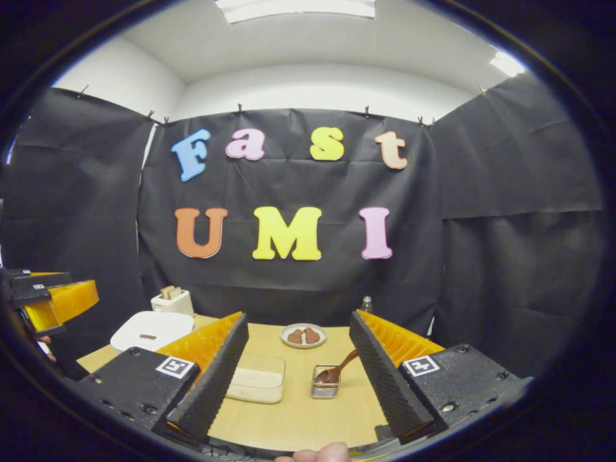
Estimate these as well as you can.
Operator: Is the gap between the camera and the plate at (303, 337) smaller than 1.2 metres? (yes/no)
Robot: Yes
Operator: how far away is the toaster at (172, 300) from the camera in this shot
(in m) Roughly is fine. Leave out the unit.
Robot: 0.72
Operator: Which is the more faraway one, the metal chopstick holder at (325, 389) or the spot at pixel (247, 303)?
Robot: spot at pixel (247, 303)
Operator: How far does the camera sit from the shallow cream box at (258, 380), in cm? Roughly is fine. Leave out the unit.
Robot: 46
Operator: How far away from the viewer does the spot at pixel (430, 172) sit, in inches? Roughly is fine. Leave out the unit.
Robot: 47
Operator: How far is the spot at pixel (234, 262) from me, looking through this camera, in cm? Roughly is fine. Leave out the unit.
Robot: 103
